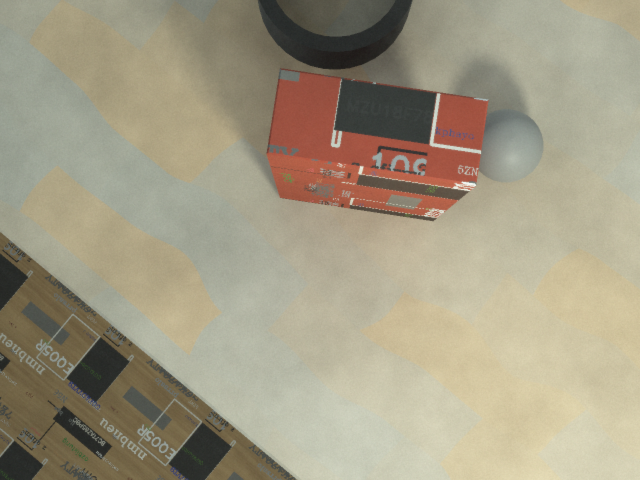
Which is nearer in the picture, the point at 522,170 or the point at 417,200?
the point at 417,200

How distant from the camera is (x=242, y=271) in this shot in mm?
705

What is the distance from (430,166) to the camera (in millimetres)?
516

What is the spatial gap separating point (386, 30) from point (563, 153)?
135mm

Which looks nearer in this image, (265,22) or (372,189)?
(372,189)

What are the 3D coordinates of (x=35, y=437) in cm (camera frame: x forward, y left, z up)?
(149.6, 36.1, -25.1)

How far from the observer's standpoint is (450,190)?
54.7 centimetres

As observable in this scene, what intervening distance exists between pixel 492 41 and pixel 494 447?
0.801 feet

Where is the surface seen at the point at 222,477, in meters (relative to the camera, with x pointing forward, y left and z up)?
(1.494, 0.124, -0.301)

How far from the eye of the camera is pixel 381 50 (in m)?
0.703

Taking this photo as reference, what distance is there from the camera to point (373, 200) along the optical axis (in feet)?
2.103

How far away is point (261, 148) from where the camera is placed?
710 millimetres

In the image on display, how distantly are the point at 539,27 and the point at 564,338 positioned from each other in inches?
7.43

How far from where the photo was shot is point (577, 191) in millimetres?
709

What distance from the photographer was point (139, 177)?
70.9 centimetres

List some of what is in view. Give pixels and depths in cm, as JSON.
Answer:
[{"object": "box", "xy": [373, 145], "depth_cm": 51.7}]

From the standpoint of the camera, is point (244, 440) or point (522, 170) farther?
point (244, 440)

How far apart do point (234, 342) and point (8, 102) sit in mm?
199
